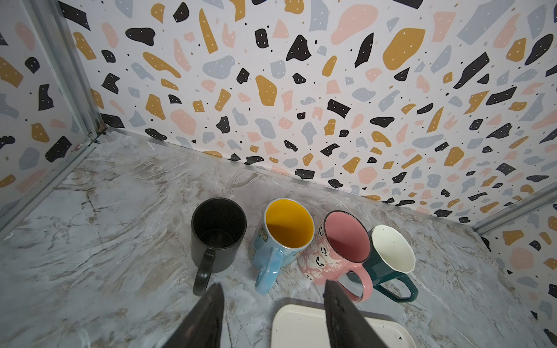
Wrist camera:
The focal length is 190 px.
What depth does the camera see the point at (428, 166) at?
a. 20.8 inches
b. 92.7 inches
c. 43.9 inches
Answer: a
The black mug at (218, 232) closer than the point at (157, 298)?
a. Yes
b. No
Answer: b
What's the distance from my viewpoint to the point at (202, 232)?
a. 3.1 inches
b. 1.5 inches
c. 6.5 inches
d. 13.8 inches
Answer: d
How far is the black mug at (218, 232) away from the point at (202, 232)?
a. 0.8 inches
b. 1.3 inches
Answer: b
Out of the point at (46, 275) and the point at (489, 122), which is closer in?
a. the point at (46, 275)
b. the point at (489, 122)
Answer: a
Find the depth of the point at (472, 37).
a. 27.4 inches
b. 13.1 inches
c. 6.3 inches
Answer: b
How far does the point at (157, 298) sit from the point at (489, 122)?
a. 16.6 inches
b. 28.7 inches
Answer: b
